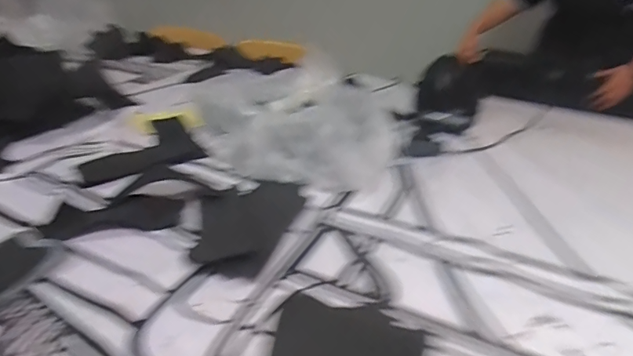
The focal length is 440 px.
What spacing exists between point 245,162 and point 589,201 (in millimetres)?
552

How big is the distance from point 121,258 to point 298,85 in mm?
504

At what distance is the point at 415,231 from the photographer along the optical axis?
606 mm

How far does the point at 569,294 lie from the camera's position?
1.647 feet

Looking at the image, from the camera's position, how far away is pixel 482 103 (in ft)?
3.35

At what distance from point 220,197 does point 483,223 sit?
0.39 meters

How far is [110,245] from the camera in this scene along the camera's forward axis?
57.4 cm

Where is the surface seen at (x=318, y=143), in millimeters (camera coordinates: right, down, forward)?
(4, -54, 677)

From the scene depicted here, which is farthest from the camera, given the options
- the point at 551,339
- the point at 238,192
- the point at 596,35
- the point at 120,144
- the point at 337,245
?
the point at 596,35

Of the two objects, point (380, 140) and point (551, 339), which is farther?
point (380, 140)

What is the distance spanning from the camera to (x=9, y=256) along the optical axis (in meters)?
0.53

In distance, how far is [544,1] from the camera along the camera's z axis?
155.3cm

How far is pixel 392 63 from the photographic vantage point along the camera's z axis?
53.33 inches

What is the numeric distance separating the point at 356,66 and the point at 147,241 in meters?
0.90

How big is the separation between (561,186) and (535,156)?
0.367 feet

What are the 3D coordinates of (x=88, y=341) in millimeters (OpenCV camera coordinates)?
(-225, 161, 436)

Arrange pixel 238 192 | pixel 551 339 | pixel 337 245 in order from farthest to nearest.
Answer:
pixel 238 192, pixel 337 245, pixel 551 339

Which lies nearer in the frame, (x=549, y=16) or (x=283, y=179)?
(x=283, y=179)

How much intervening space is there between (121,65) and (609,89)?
1.58m

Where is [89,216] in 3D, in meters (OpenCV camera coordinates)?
(-0.311, 0.053, 0.605)

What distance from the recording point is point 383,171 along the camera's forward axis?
73.2 centimetres

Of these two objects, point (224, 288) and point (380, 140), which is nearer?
point (224, 288)

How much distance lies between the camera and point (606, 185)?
0.75 meters
